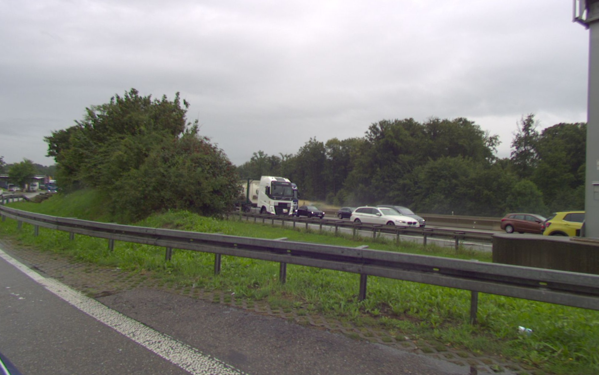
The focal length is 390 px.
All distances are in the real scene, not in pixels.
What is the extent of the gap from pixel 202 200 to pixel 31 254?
16.7 ft

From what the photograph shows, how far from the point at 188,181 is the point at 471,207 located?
2977 inches

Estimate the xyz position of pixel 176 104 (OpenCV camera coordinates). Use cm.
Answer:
(-565, -369, 1775)

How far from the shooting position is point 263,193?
35.8 m

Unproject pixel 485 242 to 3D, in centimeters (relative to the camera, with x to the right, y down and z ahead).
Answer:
(594, 170, 1222)

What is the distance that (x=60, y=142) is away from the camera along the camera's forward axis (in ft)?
169

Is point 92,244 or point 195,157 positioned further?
point 195,157

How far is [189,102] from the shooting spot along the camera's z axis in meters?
19.8

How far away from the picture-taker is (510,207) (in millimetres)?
70695

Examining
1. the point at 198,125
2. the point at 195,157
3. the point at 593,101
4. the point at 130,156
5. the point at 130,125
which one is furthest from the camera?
the point at 198,125

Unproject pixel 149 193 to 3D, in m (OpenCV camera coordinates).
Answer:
(-4.85, 0.18, 12.65)

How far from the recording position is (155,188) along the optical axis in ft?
42.8

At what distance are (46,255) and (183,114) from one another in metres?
8.85

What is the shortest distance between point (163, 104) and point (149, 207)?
6.95 m

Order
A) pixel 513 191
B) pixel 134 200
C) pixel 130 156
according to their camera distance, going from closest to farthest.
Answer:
pixel 134 200, pixel 130 156, pixel 513 191

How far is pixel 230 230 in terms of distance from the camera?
1062 cm

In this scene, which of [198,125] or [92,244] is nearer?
[92,244]

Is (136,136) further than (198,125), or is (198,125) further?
(198,125)

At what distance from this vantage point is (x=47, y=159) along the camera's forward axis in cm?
5210

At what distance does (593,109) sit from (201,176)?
1105cm

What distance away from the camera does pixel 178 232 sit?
34.4ft

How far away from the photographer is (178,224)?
434 inches

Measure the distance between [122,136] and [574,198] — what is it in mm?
88816
